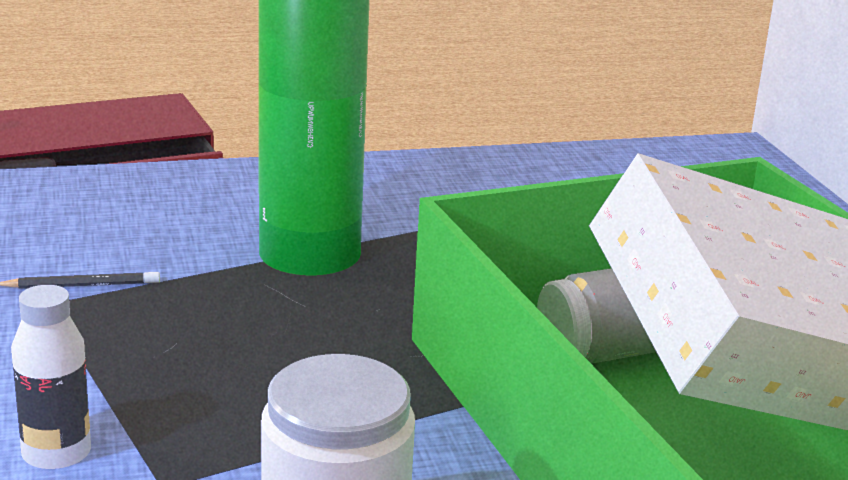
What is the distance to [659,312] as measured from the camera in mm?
834

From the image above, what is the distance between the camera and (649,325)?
2.754 ft

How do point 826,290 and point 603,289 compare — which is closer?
point 826,290

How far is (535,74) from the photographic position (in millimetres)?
4269

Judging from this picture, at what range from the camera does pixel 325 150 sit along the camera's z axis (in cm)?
108.4

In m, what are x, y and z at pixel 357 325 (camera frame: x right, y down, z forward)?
(-0.052, 0.067, 1.059)

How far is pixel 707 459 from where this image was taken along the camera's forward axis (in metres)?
0.914

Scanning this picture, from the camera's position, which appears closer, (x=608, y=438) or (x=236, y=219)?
(x=608, y=438)

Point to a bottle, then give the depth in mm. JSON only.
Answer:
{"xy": [50, 380], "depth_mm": 844}

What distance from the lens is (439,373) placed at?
3.275ft

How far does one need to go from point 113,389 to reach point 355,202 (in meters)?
0.271

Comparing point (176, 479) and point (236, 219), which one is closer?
point (176, 479)

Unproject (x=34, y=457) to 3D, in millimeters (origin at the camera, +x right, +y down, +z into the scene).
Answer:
(-251, 140, 870)

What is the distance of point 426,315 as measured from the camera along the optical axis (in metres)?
1.008

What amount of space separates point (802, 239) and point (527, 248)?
0.718 feet

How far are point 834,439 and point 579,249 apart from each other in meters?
0.241

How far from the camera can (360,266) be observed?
1150 millimetres

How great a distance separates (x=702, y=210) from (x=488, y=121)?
3.022 m
